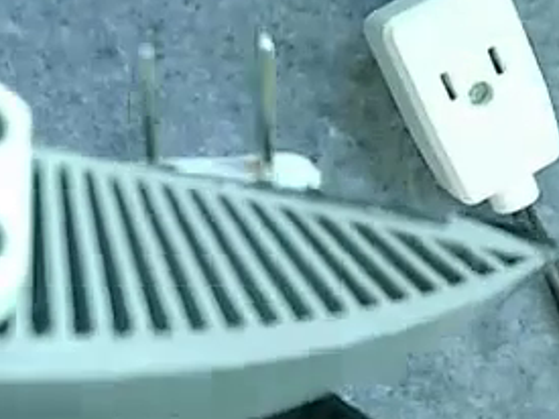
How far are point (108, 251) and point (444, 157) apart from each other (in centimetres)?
14.2

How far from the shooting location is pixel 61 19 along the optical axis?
211 millimetres

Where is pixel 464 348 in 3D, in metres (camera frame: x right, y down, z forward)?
(0.047, 0.035, 0.232)

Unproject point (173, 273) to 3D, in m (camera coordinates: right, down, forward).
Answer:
(-0.009, 0.005, 0.075)

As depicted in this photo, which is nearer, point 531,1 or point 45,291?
point 45,291

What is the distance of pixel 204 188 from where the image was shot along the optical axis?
0.083 meters

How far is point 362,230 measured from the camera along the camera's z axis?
0.290 feet

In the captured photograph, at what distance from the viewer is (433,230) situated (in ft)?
0.304

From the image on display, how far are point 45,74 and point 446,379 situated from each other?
0.124 m

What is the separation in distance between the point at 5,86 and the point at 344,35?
0.264 feet

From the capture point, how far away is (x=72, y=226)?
0.245 feet

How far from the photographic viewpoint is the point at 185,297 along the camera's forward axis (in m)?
0.074

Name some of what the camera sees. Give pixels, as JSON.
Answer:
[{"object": "held plug", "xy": [291, 171]}]

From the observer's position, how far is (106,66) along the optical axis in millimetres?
214

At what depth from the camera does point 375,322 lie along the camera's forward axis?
8.1cm

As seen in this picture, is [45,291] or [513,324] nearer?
[45,291]
